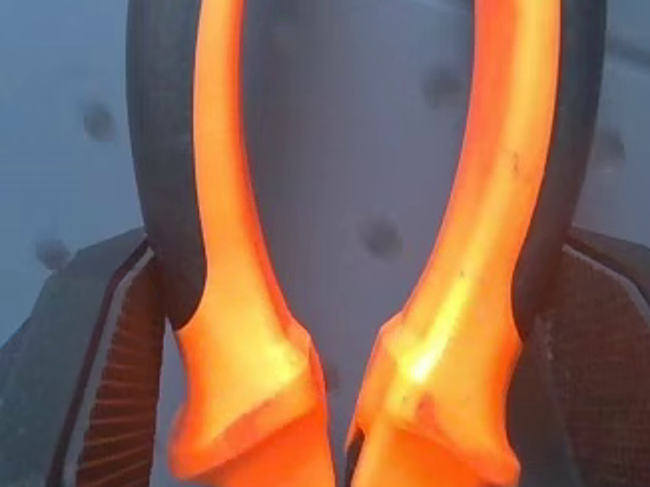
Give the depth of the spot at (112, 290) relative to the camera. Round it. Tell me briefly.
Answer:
Around 8 centimeters.
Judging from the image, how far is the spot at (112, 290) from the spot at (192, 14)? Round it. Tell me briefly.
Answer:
3 centimeters
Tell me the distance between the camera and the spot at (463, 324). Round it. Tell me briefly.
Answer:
Depth: 8 centimeters.
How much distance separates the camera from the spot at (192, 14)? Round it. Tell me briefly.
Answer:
It's roughly 7 centimeters from the lens.
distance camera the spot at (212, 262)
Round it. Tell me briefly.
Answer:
Its depth is about 8 centimeters.
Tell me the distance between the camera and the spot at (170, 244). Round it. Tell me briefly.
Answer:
8 centimeters, roughly.
